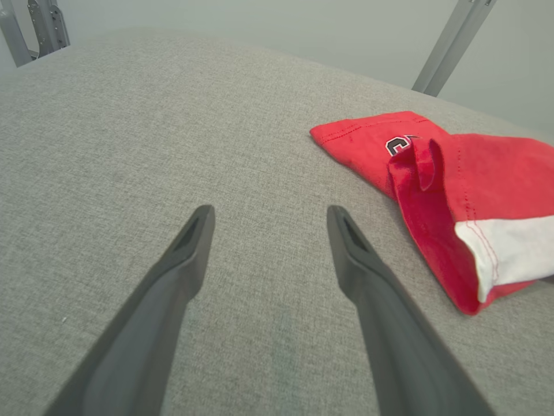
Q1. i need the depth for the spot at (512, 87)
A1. 25.7 inches

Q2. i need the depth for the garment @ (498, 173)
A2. 7.3 inches

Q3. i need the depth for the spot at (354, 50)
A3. 25.6 inches

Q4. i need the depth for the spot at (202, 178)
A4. 7.5 inches

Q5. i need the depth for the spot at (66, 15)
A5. 28.0 inches

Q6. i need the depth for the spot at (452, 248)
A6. 6.9 inches

